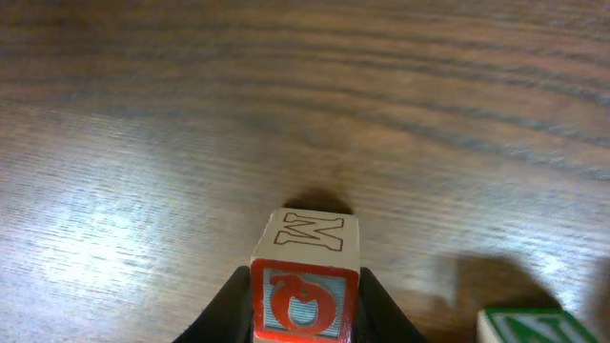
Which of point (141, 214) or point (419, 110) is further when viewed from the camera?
point (141, 214)

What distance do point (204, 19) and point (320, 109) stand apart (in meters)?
0.048

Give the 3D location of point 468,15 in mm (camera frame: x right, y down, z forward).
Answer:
(50, -46, 91)

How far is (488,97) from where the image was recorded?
9.6 centimetres

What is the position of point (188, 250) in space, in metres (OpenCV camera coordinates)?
(-0.046, 0.032, 0.124)

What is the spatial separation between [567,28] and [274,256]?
0.107 metres

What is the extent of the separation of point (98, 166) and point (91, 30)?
0.162ft

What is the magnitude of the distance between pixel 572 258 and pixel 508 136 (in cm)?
5.0

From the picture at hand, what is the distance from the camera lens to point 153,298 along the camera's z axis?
0.133 m

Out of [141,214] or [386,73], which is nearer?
[386,73]

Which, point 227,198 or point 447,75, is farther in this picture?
point 227,198

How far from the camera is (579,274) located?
107 mm

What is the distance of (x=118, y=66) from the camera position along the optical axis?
0.356 feet

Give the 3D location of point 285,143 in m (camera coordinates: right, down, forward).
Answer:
(-0.006, -0.010, 0.108)

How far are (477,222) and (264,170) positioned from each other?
7.7 cm

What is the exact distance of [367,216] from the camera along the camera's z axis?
0.365 ft

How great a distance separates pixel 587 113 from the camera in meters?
0.094

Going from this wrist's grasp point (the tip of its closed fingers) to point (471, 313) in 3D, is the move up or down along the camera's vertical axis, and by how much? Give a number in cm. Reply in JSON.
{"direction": "down", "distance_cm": 1.9}

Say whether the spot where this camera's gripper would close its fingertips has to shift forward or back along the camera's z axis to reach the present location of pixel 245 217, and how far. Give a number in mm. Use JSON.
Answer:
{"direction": "forward", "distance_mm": 23}

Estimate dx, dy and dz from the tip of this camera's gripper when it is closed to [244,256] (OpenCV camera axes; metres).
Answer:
(-0.023, -0.001, 0.027)

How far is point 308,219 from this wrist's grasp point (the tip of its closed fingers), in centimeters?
2.1

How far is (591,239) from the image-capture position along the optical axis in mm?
103

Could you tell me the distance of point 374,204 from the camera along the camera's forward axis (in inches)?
4.32

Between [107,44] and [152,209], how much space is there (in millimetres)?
62

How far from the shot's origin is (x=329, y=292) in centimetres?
8.1
